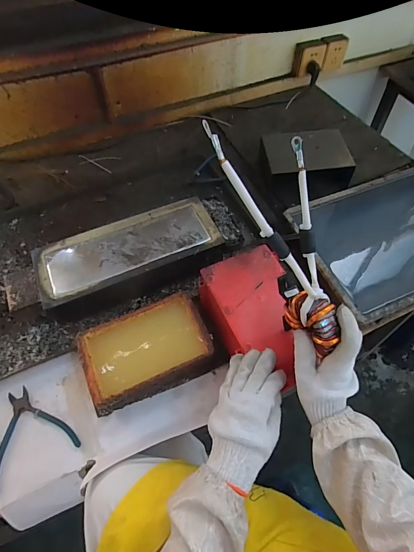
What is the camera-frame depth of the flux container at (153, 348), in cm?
57.0
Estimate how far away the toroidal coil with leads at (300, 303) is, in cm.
40.2
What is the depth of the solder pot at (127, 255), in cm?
66.5
